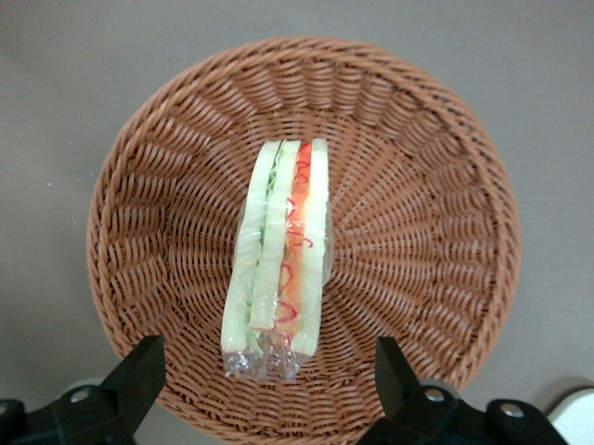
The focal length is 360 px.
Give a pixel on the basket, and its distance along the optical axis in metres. (418, 184), 0.277 metres
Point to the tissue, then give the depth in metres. Not in this picture
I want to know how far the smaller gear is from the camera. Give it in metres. No smaller gear in this image
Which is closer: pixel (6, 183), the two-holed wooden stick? No two-holed wooden stick in view
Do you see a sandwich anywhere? Yep
